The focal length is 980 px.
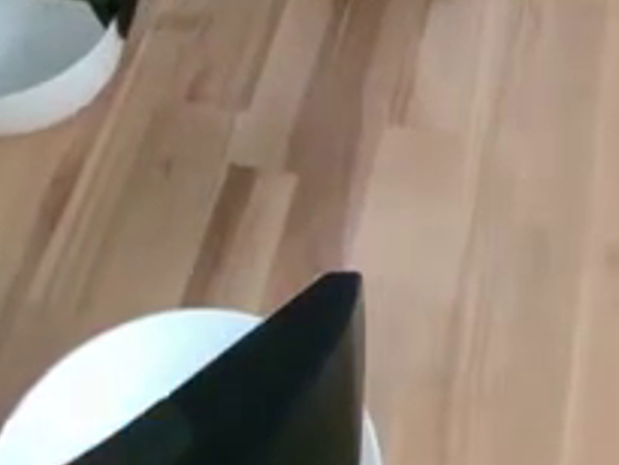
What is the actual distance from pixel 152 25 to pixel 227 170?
0.134 meters

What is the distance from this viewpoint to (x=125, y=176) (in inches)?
24.26

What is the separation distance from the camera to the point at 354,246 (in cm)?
58.1

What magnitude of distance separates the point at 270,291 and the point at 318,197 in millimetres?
67

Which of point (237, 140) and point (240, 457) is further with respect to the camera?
point (237, 140)

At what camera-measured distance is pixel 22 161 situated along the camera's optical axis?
62.8cm

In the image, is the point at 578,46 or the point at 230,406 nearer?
the point at 230,406

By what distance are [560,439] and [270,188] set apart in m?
0.225

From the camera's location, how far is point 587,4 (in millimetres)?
660

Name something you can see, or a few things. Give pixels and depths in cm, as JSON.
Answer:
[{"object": "counter", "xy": [593, 173], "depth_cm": 59.2}]

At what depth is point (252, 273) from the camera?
578mm

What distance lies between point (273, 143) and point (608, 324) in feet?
0.762

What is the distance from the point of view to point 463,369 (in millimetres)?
538

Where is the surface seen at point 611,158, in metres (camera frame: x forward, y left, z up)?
(0.597, -0.190, 0.046)

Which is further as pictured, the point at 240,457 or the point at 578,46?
the point at 578,46

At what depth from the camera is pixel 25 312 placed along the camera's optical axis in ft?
1.891

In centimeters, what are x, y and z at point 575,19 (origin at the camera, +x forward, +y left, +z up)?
(65.3, -18.4, 14.7)

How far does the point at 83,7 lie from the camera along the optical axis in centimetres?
67.6
